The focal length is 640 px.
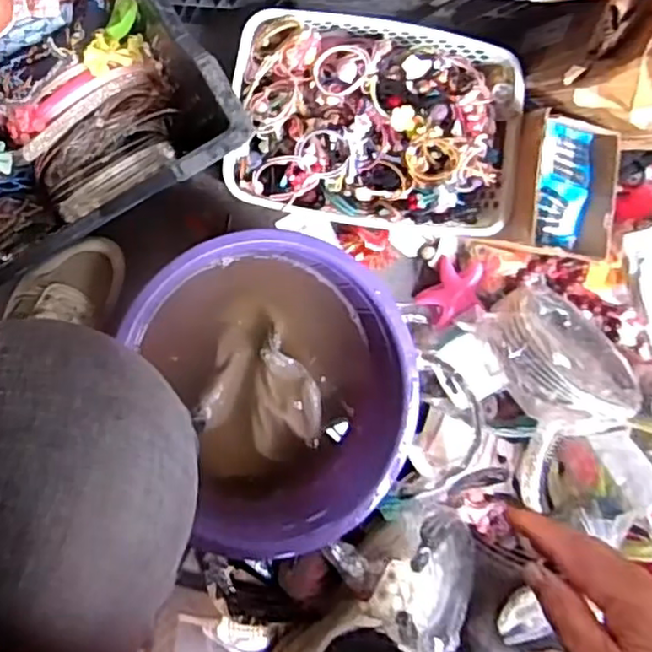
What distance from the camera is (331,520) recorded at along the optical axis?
0.713 meters

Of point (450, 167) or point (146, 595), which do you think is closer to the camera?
point (146, 595)

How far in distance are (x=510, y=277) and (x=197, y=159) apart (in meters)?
0.439

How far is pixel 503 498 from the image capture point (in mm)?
824

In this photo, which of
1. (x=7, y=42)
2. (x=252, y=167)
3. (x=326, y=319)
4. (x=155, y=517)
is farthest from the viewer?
(x=326, y=319)

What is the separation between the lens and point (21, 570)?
0.758ft

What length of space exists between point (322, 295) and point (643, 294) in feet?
1.237

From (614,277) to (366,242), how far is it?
29.7cm

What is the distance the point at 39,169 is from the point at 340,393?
37.6cm

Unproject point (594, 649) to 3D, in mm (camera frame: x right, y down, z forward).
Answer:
(119, 145, 401)

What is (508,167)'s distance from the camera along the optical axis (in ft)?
2.275

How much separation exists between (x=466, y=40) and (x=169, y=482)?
58.3 cm

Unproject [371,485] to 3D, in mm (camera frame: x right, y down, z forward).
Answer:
(32, 139, 705)

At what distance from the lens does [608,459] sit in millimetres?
781

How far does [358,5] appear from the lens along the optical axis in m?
0.633

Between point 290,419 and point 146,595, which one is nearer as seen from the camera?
point 146,595

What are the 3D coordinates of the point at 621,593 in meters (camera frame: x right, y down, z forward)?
(0.134, 0.119, 0.402)

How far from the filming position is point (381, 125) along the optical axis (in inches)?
24.76

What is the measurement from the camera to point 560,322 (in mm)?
791

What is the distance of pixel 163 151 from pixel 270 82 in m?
0.152

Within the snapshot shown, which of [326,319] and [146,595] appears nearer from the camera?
[146,595]

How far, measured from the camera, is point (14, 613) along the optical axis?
23.5 centimetres

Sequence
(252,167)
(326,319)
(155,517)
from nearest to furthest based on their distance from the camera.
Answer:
1. (155,517)
2. (252,167)
3. (326,319)
